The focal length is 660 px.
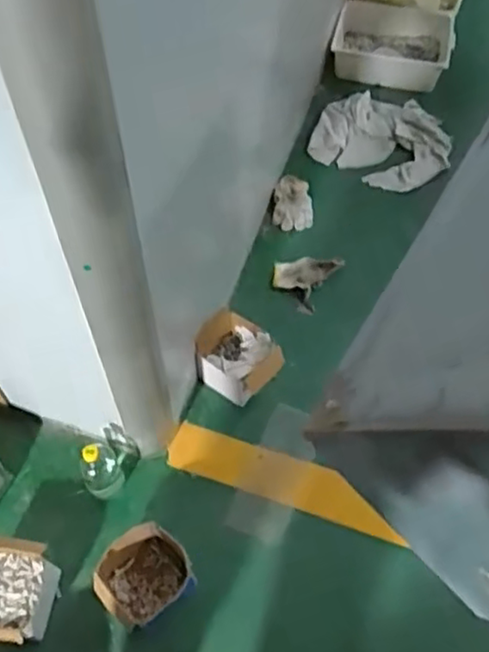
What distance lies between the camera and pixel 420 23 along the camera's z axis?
2138 millimetres

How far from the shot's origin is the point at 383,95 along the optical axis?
2115 millimetres

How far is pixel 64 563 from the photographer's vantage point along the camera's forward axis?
4.149 feet

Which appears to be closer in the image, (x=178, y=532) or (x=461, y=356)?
(x=461, y=356)

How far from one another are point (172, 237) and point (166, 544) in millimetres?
606

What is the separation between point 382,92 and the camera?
212.3cm

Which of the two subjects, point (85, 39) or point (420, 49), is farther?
point (420, 49)

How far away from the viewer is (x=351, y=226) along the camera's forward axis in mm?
1766

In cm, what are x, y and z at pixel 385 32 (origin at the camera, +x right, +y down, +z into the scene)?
(46.6, -97.4, 217.9)

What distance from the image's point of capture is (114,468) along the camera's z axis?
1.367m

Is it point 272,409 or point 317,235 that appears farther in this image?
point 317,235

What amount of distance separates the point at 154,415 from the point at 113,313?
39.0cm

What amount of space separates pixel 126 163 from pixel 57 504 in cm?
85.1

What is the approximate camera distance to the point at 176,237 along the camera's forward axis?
1019 mm

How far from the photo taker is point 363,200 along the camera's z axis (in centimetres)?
184.0

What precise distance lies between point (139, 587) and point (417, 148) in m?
1.413

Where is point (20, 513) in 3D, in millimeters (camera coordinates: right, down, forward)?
(-453, 378, 1329)

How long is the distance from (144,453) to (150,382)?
23.0 cm

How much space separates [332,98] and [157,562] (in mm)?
1457

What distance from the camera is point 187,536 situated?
1284 mm

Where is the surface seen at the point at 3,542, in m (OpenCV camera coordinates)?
(-0.441, 0.396, 1.204)

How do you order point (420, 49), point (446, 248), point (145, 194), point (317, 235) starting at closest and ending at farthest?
point (446, 248) < point (145, 194) < point (317, 235) < point (420, 49)

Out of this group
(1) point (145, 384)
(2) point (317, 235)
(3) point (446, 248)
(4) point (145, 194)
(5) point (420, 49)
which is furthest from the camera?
(5) point (420, 49)
